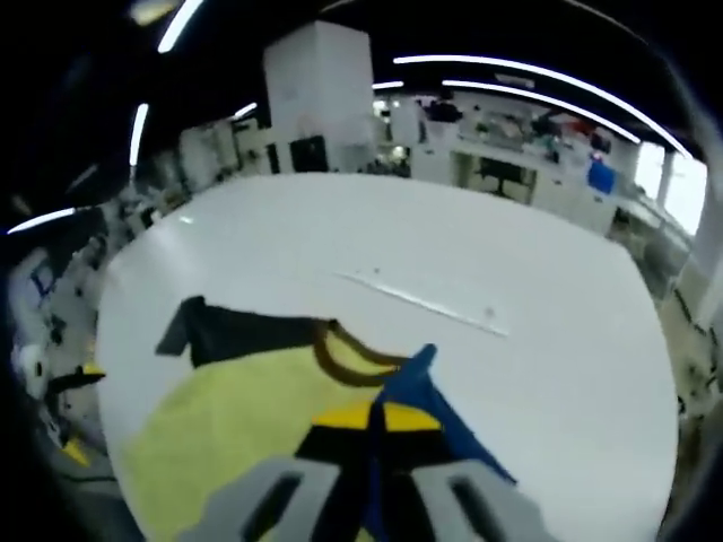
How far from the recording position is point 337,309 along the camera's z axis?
1.152 ft

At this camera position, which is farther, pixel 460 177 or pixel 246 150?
pixel 246 150

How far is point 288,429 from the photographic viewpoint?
203mm

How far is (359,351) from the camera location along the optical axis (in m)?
0.28

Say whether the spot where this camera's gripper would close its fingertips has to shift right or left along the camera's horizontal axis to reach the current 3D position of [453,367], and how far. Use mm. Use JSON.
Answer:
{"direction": "right", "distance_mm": 89}

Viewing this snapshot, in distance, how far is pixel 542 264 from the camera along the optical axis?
399 millimetres

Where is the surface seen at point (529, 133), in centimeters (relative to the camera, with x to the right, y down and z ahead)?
(283.3, -282.9, 281.7)

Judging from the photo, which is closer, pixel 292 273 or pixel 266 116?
pixel 292 273

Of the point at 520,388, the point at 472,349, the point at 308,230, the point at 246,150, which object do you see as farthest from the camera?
the point at 246,150

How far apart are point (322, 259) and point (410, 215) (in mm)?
267

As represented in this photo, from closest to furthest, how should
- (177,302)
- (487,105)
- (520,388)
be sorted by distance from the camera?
(520,388)
(177,302)
(487,105)

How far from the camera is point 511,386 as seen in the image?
23.3 centimetres

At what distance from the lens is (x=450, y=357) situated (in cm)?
27.6

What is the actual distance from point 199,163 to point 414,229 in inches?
226.00

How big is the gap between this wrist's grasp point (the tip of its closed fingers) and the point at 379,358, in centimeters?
15.2

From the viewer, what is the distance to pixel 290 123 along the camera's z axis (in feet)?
7.37

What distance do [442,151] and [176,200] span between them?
17.531 ft

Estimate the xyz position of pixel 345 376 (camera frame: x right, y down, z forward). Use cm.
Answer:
(-2.9, 9.7, 25.9)

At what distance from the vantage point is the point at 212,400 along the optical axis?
0.750 feet

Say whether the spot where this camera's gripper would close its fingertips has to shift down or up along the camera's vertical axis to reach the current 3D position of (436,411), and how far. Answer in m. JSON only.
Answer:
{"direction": "down", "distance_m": 0.056}

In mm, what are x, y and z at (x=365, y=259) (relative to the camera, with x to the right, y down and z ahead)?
(-9, -61, 442)

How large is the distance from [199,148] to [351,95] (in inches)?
153.61

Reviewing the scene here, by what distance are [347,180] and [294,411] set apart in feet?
2.90

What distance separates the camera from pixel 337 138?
2.26m

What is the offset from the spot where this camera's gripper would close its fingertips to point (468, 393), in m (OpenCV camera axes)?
(0.100, 0.060, 0.109)

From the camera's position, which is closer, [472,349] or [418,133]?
[472,349]
